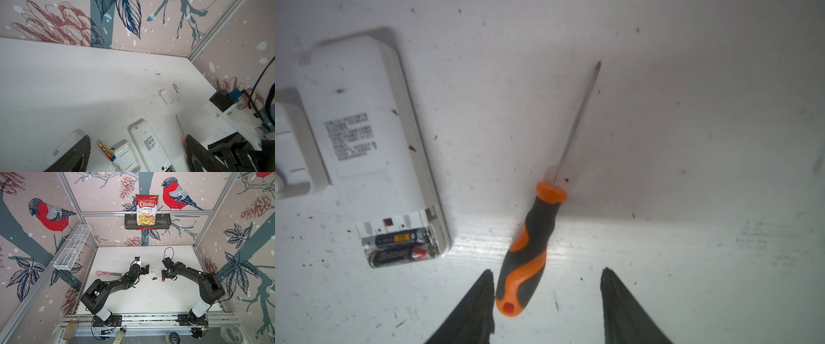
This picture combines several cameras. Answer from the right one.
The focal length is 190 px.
Along the viewing direction, how far away is the white rectangular plastic remote control near 364,133 in millimeters? Answer in a sentence. -> In this image, the depth of the white rectangular plastic remote control near 364,133 is roughly 106 mm.
Which one's nearer to the gripper jaws — the orange-and-black-handled screwdriver near 528,259 or the small slim dark cylindrical batteries near 399,249? Answer in a sentence. -> Checking the orange-and-black-handled screwdriver near 528,259 against the small slim dark cylindrical batteries near 399,249, the one nearer my gripper is the orange-and-black-handled screwdriver.
For the fingers to point straight at the white rectangular plastic remote control near 364,133, how much horizontal and vertical travel is needed in millimeters? Answer in a sentence. -> For the TCP to aim directly at the white rectangular plastic remote control near 364,133, the required in-plane correction is 100 mm left and 56 mm up.
